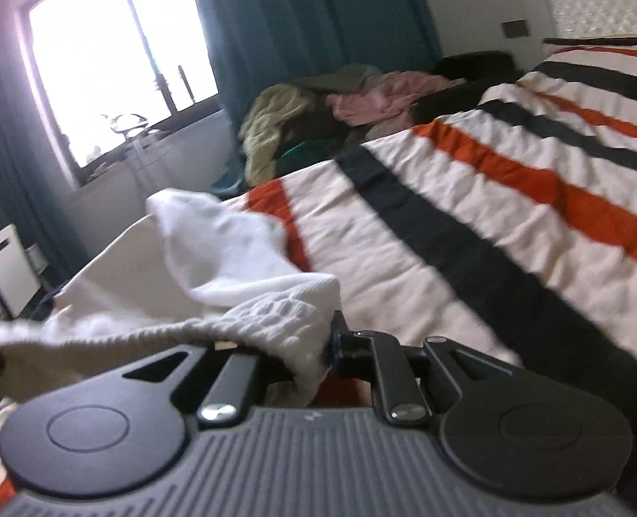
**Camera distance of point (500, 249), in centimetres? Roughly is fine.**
33 cm or so.

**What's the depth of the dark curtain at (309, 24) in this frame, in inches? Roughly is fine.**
It's 58 in away.

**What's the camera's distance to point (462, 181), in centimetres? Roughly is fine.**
About 48 cm.

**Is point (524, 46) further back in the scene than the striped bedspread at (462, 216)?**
Yes.

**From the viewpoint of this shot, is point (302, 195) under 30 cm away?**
No.

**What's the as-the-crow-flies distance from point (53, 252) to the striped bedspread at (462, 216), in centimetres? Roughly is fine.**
About 212 cm.

